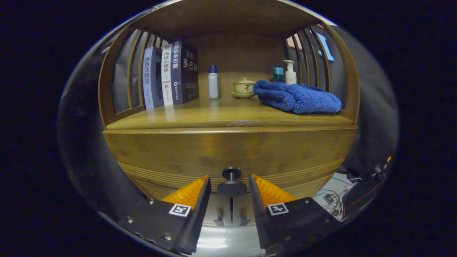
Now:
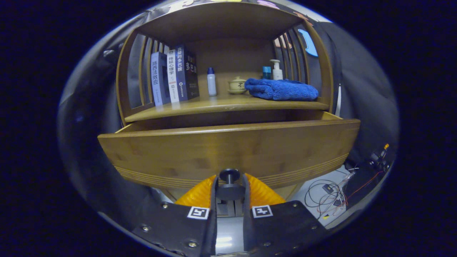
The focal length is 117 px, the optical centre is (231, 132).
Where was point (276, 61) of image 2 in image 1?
[290, 62]
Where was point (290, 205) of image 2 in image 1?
on the gripper
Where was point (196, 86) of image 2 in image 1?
[196, 87]
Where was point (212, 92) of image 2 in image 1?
[214, 95]
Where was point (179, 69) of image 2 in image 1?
[174, 66]
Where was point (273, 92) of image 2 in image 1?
[295, 103]
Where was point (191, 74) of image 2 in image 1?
[190, 72]
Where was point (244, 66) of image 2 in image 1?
[252, 66]
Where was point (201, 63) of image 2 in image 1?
[202, 59]
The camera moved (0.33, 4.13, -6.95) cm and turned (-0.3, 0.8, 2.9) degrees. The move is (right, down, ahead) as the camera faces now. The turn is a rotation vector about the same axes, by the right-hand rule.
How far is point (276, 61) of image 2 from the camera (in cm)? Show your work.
In image 1: (290, 62)
Lens distortion: too large to triangulate
Estimated depth ≈ 38.8 cm
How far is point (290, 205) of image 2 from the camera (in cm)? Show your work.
In image 1: it moves with the camera, so can't triangulate
Estimated depth ≈ 6.3 cm
